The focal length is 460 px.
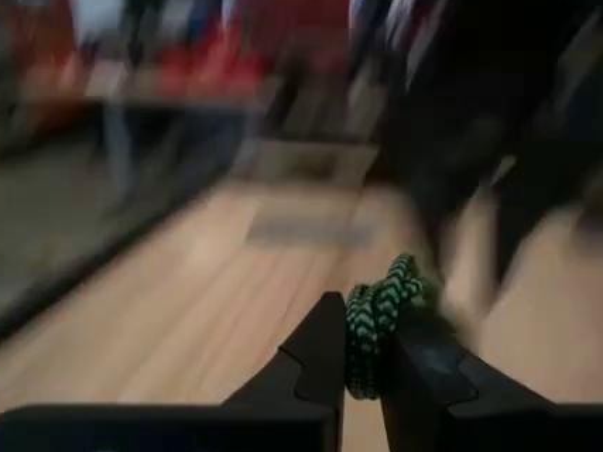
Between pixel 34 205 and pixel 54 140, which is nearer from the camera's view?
pixel 34 205

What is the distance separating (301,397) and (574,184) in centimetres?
16.0

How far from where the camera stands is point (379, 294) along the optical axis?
0.098m

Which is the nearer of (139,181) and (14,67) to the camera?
(139,181)

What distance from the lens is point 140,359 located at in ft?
1.237

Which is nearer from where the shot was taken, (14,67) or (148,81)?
(148,81)

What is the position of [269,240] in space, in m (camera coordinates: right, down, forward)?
(-0.040, 0.019, 0.573)

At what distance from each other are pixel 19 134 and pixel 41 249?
1.983 metres

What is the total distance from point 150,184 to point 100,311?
3127mm

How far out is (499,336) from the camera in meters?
0.389

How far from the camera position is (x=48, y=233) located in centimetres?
270.4

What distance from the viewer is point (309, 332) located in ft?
0.269

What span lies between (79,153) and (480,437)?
15.176 ft

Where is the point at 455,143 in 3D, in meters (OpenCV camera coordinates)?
(0.063, -0.034, 0.184)

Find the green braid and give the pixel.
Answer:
(380,301)

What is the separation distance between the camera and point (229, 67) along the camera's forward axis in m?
2.288

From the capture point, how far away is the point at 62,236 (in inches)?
105.29

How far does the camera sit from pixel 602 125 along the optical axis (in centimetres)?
17.4

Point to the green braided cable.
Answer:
(366, 353)
